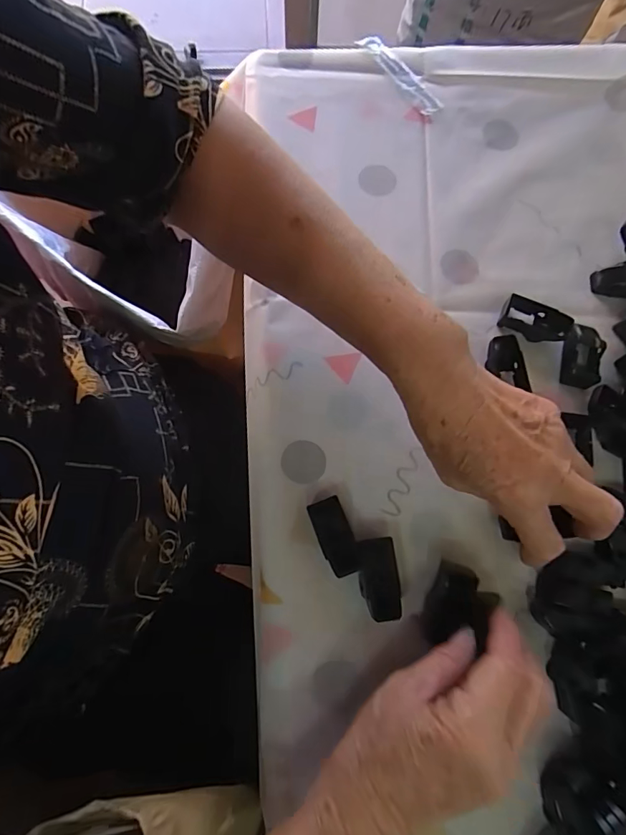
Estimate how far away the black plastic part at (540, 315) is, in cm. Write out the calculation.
Edge pixels: (502, 309), (568, 335)
Physical size ≈ 5.4 cm
Size in the image = √((568 - 502)² + (335 - 309)²) = 71 px
Focal length ≈ 440 px
Distance from the camera = focal length · physical size / size in the image = 440 · 5.4 / 71 = 33.5 cm
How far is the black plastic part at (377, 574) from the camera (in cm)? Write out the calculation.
Edge pixels: (373, 538), (386, 622)
Physical size ≈ 5.6 cm
Size in the image = √((386 - 373)² + (622 - 538)²) = 85 px
Distance from the camera = focal length · physical size / size in the image = 440 · 5.6 / 85 = 29.0 cm
